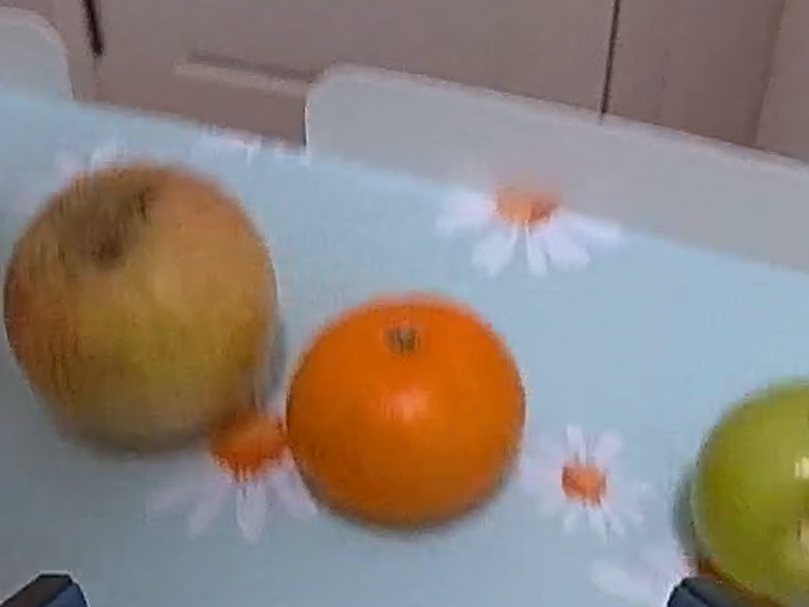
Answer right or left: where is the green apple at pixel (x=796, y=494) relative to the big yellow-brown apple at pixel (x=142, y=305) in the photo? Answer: Right.
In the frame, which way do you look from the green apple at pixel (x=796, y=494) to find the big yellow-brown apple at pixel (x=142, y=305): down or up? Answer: Up.
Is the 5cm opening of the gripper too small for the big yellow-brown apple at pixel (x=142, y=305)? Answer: Yep.
